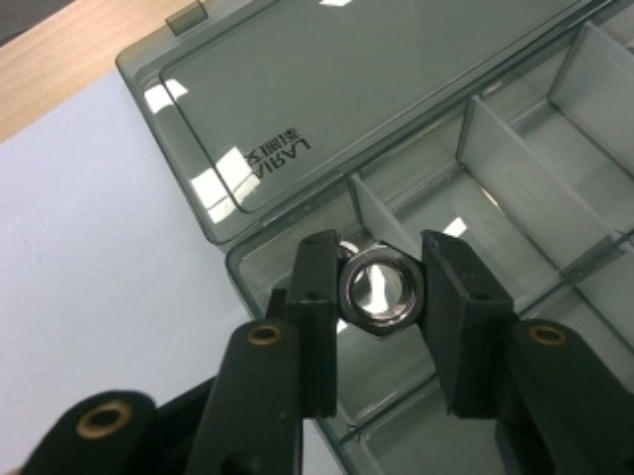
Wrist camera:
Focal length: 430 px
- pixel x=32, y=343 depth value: 16 centimetres
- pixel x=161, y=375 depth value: 15 centimetres
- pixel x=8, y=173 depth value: 18 centimetres
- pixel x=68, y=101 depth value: 20 centimetres
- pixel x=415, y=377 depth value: 15 centimetres
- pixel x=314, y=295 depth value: 8 centimetres
